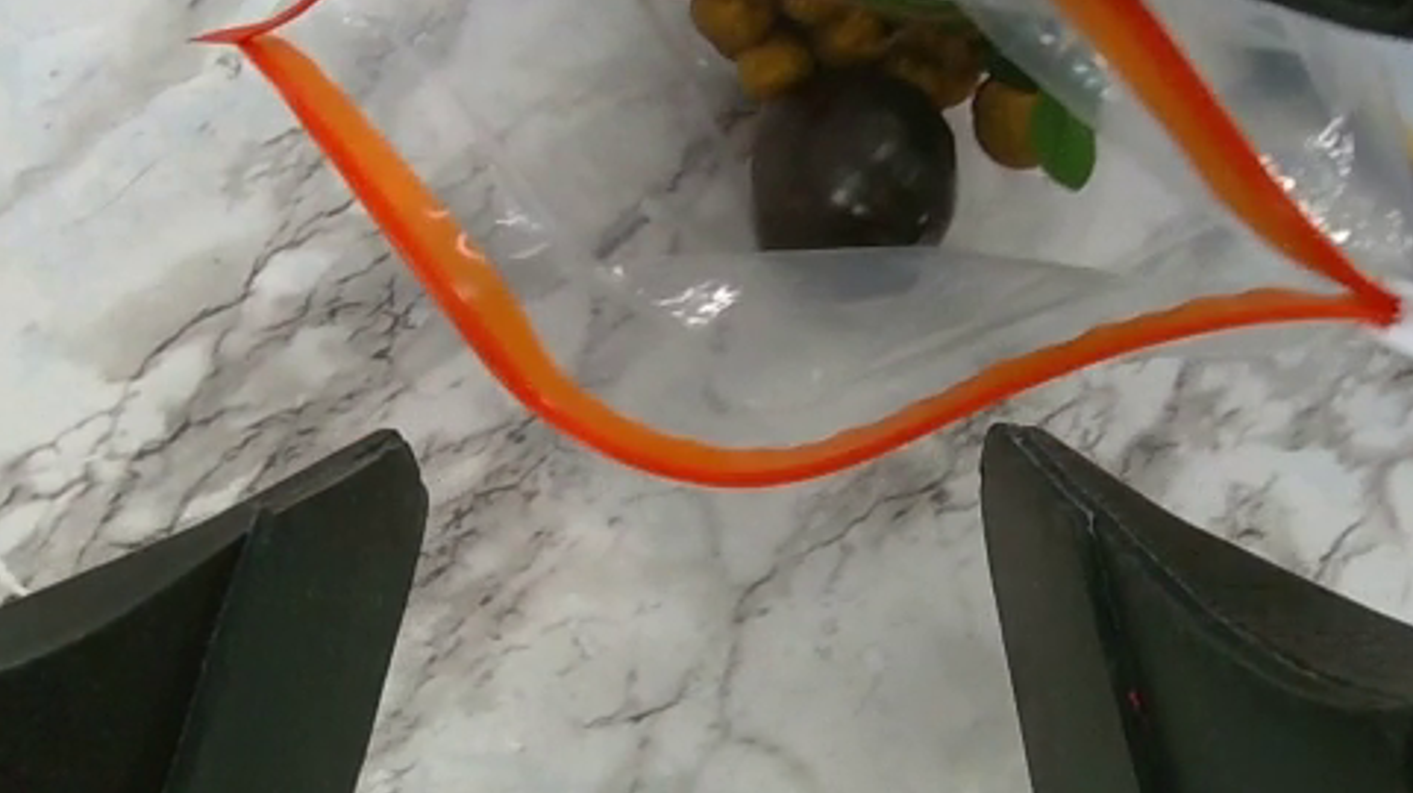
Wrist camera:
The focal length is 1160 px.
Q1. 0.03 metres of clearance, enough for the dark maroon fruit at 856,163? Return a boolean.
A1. false

